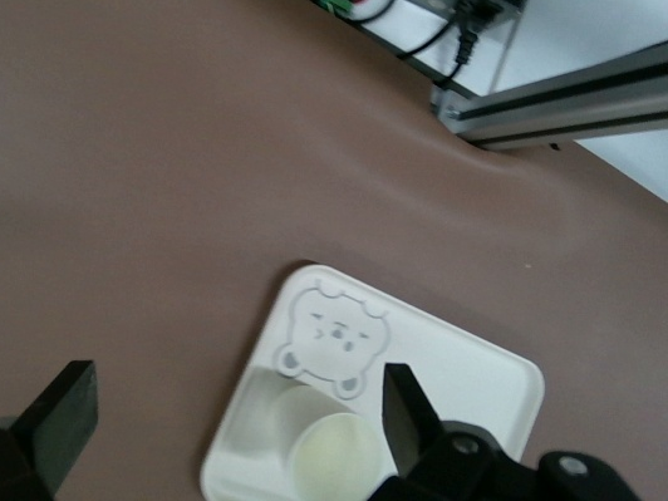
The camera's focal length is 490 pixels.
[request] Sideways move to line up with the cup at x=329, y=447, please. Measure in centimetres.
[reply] 5.2 right
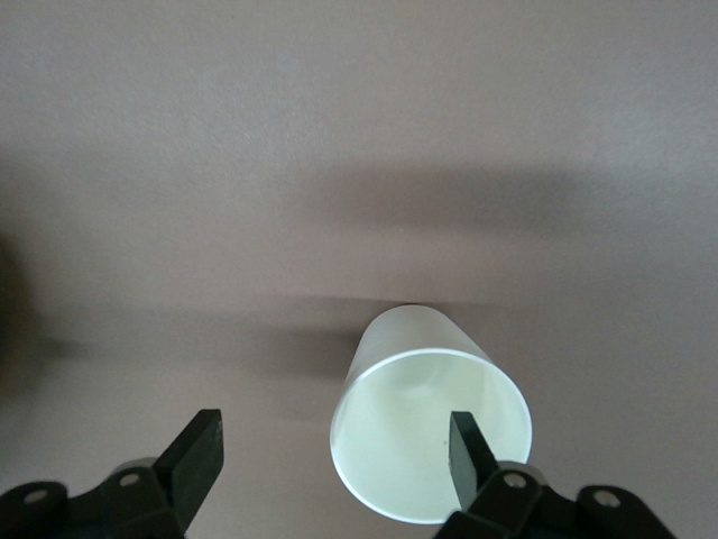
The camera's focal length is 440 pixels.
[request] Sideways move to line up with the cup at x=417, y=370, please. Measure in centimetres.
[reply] 4.1 right
